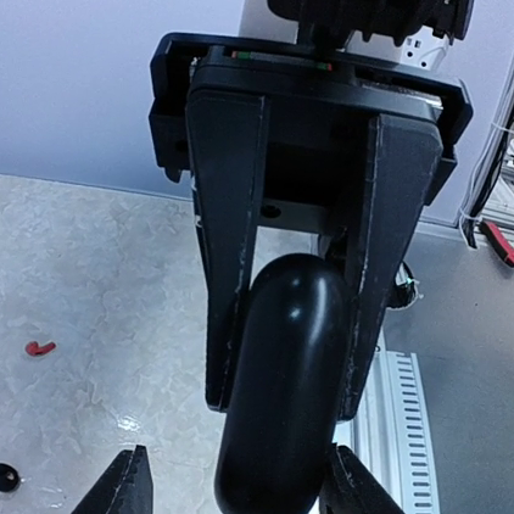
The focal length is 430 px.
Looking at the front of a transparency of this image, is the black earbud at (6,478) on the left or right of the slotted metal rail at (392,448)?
Left
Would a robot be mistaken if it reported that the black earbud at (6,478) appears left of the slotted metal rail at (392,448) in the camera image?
No
